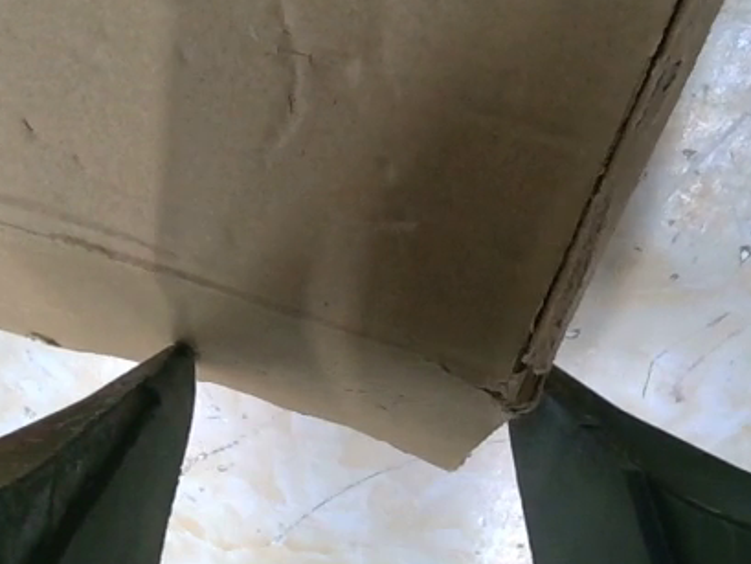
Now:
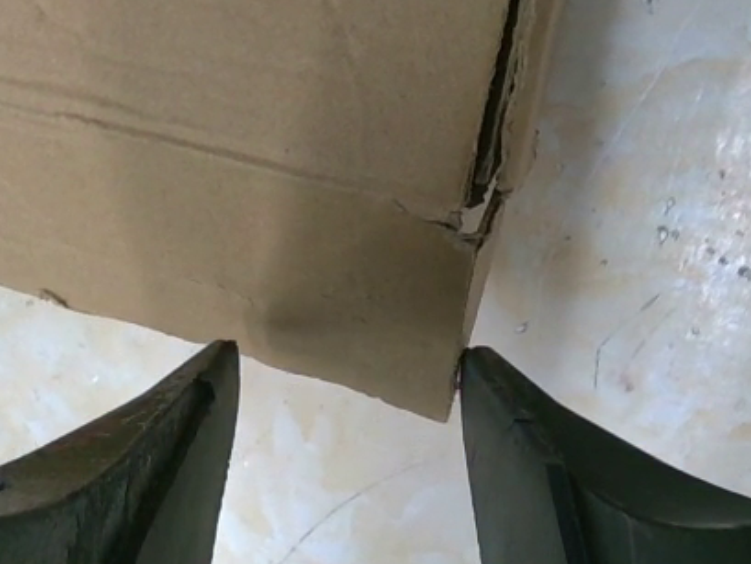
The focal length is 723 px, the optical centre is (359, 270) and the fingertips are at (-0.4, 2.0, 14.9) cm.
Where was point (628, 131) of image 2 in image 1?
[728, 143]
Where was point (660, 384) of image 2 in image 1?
[712, 398]
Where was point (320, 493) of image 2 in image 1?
[338, 469]
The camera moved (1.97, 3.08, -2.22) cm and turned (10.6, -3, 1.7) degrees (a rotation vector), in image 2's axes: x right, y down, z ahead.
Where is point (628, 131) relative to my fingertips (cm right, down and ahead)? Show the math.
In image 1: (728, 143)
Lens distortion: small
Without the rotation = (728, 143) rotated by (-10.6, 3, -1.7) degrees = (768, 265)
Disparity in x = 768 − 628 = 140 px
Pixels from centre = 768 − 359 = 409 px
Depth = (focal length × move right − pixels from centre × move ahead) / disparity = (723 × 1.97 − 409 × (-2.22)) / 140 = (1424.31 − (-907.98)) / 140 = 2332.29 / 140 = 16.7 cm
Right of the camera = (x − centre x) × depth / focal length = (628 − 359) × 16.7 / 723 = 6.2 cm
Down from the camera = (y − centre y) × depth / focal length = (131 − 270) × 16.7 / 723 = -3.2 cm
From the fingertips = (right, down, depth) − fingertips = (6.2, -3.2, 16.7) − (-0.4, 2.0, 14.9) = (6.6, -5.2, 1.8) cm
Between the fingers? no
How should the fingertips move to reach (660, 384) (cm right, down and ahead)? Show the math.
In image 1: (712, 398)
Lens distortion: small
Without the rotation = (712, 398) rotated by (-10.6, 3, -1.7) degrees = (786, 536)
Disparity in y = 536 − 384 = 152 px
Pixels from centre = 536 − 270 = 266 px
Depth = (focal length × move down − pixels from centre × move ahead) / disparity = (723 × 3.08 − 266 × (-2.22)) / 152 = (2226.84 − (-590.52)) / 152 = 2817.36 / 152 = 18.5 cm
Right of the camera = (x − centre x) × depth / focal length = (660 − 359) × 18.5 / 723 = 7.7 cm
Down from the camera = (y − centre y) × depth / focal length = (384 − 270) × 18.5 / 723 = 2.9 cm
From the fingertips = (right, down, depth) − fingertips = (7.7, 2.9, 18.5) − (-0.4, 2.0, 14.9) = (8.1, 0.9, 3.6) cm
Between the fingers? no
